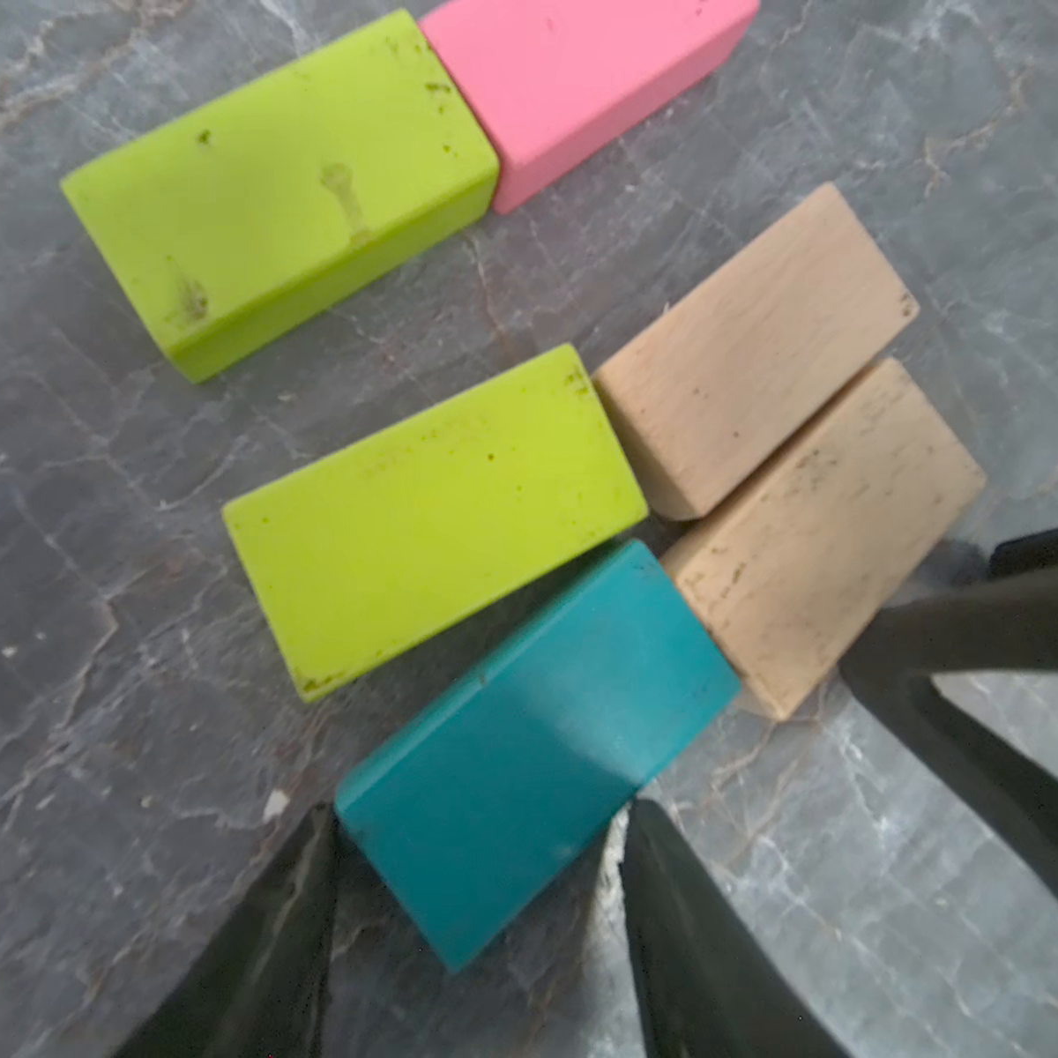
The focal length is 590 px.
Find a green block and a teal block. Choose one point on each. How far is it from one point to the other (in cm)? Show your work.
Green block: pixel (320, 174), depth ≈ 9.2 cm
Teal block: pixel (490, 791), depth ≈ 8.6 cm
Difference across the image ≈ 9.1 cm
Depth difference = 9.2 − 8.6 = 0.6 cm
Total distance = √(difference across the image² + depth difference²) = √(9.1² + 0.6²) = 9.1 cm
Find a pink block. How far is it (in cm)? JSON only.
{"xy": [567, 71], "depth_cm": 10.1}
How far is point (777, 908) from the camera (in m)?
0.109
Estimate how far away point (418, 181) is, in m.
0.094
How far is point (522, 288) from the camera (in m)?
0.112
